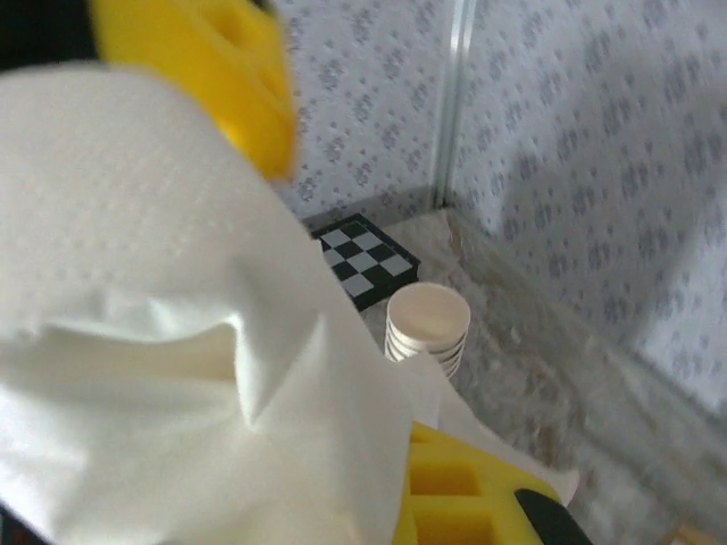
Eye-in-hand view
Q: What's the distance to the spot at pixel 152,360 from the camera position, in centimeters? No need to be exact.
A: 5 cm.
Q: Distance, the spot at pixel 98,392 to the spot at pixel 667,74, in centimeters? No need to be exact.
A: 64 cm.
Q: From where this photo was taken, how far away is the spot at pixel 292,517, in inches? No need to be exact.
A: 2 in.
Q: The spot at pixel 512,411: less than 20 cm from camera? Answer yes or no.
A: No.
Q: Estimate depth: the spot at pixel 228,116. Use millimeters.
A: 94 mm.
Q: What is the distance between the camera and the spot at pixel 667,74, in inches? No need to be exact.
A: 20 in.
